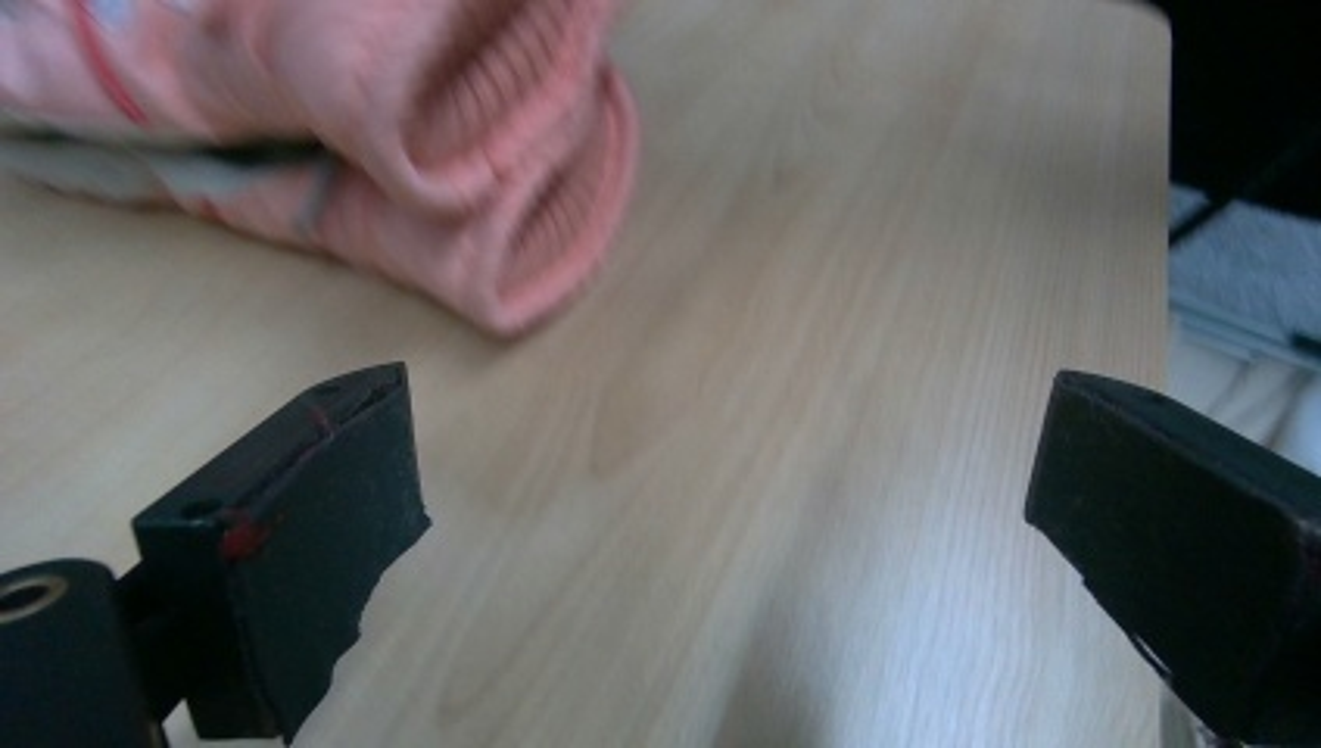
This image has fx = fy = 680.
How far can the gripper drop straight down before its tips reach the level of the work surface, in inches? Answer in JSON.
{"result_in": 2}
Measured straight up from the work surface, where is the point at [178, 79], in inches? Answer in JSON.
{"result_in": 2}
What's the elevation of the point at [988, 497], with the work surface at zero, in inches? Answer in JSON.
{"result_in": 0}
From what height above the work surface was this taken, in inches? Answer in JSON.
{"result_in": 6}
